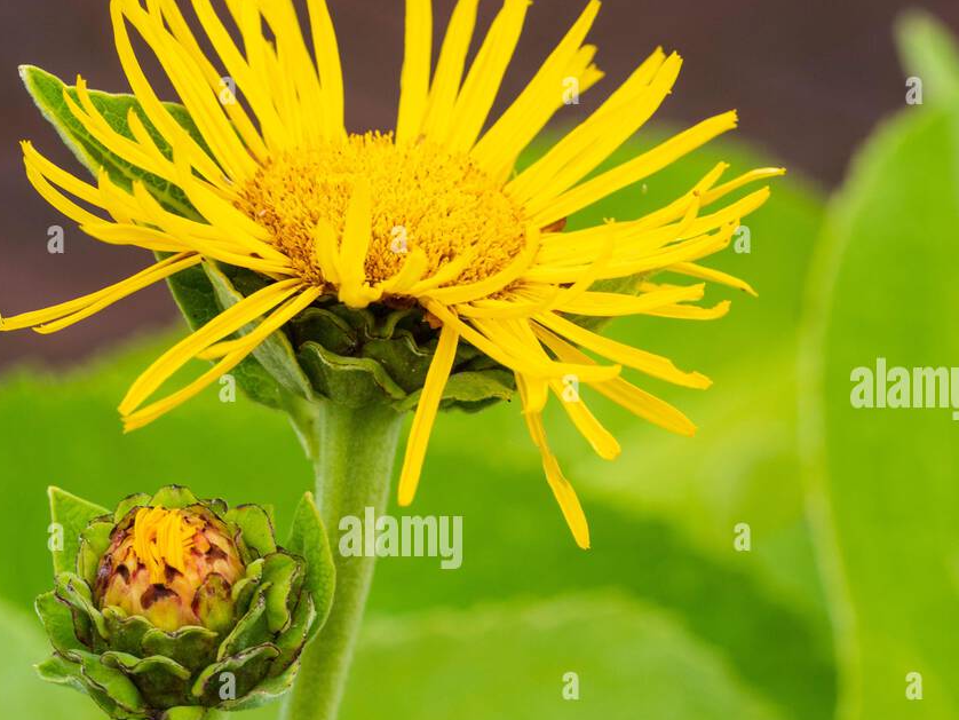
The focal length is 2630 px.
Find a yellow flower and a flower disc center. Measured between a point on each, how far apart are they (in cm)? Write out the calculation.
Yellow flower: pixel (401, 199), depth ≈ 26.1 cm
Flower disc center: pixel (399, 205), depth ≈ 26.0 cm
Gap in the image plane ≈ 0.1 cm
Depth gap = 26.1 − 26.0 = 0.1 cm
Distance = √(gap in the image plane² + depth gap²) = √(0.1² + 0.1²) = 0.1 cm
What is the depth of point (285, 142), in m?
0.272
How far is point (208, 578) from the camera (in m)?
0.254
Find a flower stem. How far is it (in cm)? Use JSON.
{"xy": [332, 648], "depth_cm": 27.1}
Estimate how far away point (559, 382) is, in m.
0.246
